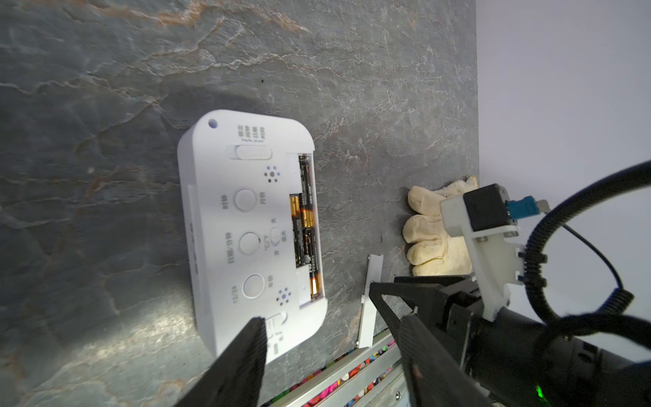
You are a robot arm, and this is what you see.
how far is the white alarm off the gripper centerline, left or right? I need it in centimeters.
Left 4.5 centimeters
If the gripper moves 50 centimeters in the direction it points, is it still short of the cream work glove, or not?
No
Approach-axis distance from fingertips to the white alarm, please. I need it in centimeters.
6.0 centimeters
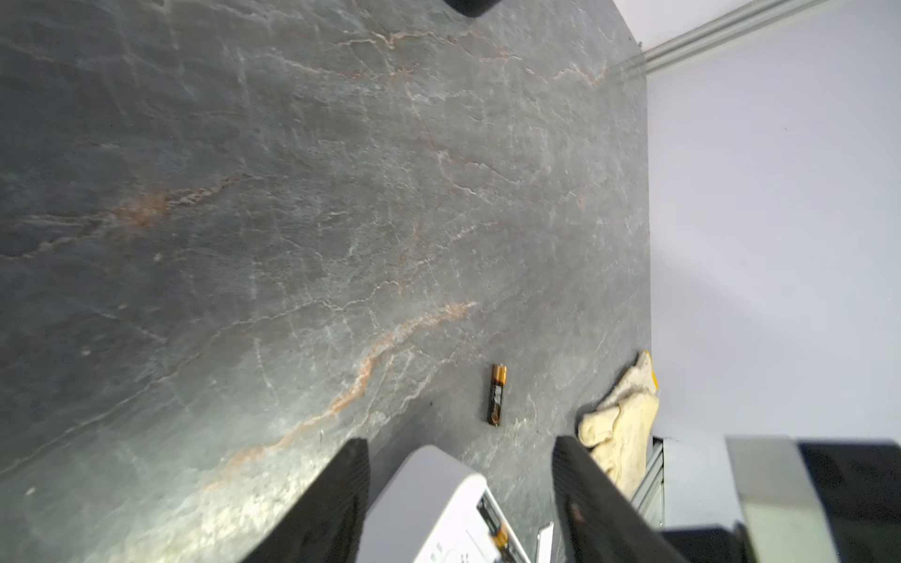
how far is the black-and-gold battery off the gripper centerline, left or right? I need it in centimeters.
Right 3.6 centimeters
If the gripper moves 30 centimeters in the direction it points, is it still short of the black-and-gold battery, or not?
No
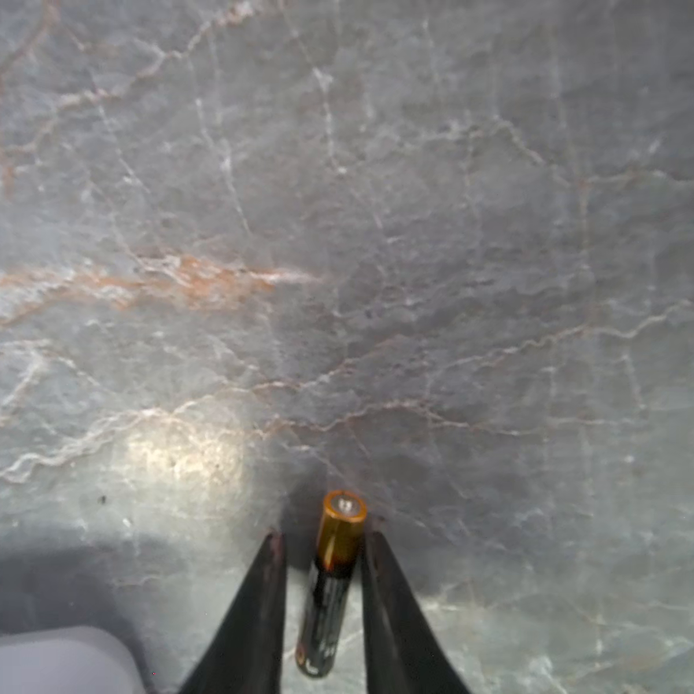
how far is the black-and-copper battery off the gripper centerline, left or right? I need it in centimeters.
Right 0.5 centimeters
